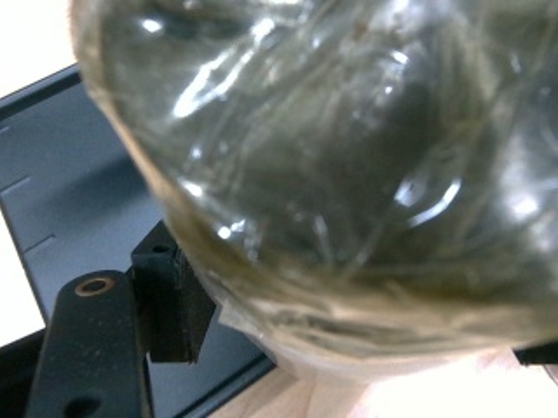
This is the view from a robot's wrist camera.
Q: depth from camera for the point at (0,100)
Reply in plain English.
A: In camera coordinates, the point at (0,100) has a depth of 224 mm.
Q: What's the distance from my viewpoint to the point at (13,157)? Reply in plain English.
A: The distance between the camera and the point at (13,157) comes out to 213 mm.
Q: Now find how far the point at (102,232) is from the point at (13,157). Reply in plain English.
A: The distance separating the point at (13,157) and the point at (102,232) is roughly 72 mm.
